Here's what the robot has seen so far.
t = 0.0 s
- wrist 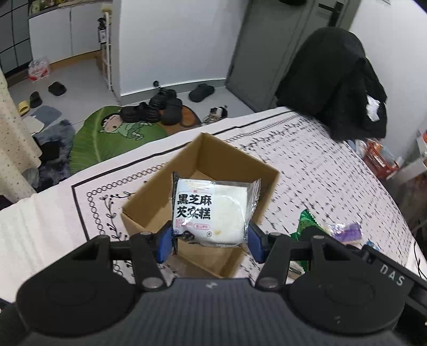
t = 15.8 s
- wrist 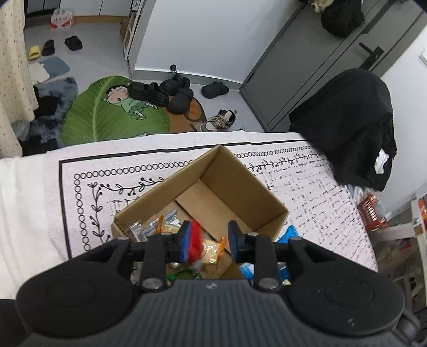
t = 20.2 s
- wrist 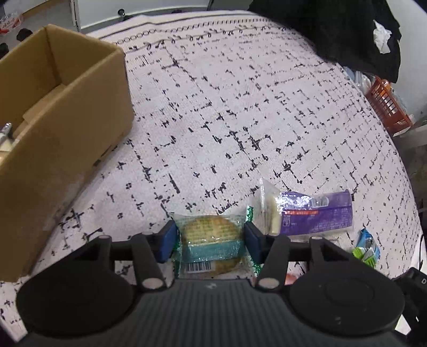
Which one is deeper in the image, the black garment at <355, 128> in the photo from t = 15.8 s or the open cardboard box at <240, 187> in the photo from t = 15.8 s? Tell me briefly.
It's the black garment.

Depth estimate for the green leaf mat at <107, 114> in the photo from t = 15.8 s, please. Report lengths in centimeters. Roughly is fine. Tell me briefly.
I'd estimate 86 centimeters.

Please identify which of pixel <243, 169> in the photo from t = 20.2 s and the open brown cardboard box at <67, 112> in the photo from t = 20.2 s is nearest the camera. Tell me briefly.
Closer: the open brown cardboard box at <67, 112> in the photo from t = 20.2 s

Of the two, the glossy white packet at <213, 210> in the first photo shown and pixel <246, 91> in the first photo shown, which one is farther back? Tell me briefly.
Probably pixel <246, 91> in the first photo shown.

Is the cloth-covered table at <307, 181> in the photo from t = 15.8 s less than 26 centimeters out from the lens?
No.

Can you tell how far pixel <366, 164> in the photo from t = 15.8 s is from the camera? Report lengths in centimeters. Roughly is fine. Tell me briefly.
Its depth is about 55 centimeters.

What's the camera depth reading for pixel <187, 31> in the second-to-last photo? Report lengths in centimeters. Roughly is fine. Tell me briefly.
93 centimeters, roughly.

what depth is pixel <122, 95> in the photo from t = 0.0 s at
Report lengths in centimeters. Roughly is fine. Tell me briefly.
Around 113 centimeters.

